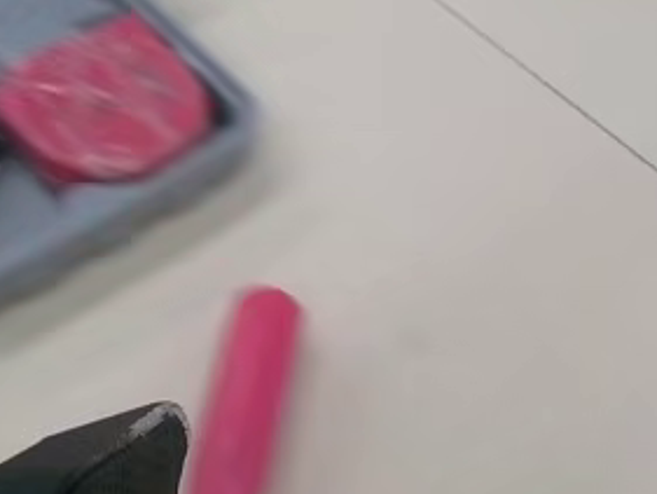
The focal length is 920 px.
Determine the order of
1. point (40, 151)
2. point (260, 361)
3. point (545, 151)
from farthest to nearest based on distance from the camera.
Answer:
point (545, 151)
point (40, 151)
point (260, 361)

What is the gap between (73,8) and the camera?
0.32 m

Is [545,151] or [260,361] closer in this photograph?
[260,361]

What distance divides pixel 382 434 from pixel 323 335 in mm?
35

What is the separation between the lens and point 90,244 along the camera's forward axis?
271 millimetres

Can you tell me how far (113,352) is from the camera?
0.26 metres

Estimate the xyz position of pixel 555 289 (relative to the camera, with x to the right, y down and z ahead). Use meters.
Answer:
(0.072, 0.014, 0.290)

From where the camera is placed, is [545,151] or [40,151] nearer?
[40,151]

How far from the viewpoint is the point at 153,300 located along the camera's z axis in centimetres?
26.9

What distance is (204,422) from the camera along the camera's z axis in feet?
0.78

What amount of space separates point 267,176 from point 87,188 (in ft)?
0.18

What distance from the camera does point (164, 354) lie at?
0.26 metres

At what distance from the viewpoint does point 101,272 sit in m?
0.27

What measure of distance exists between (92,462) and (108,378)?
18.1 centimetres

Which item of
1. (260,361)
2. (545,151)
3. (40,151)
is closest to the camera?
(260,361)

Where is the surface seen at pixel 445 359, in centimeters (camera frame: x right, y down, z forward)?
(3.4, 3.3, 26.7)

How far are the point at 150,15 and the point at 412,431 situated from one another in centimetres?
16.3

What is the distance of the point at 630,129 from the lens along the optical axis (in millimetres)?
342

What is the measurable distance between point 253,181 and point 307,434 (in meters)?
0.09

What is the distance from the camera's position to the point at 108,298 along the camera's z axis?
26.8cm

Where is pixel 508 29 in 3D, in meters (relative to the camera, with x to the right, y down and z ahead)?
(0.071, -0.084, 0.367)

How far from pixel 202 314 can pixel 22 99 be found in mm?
83
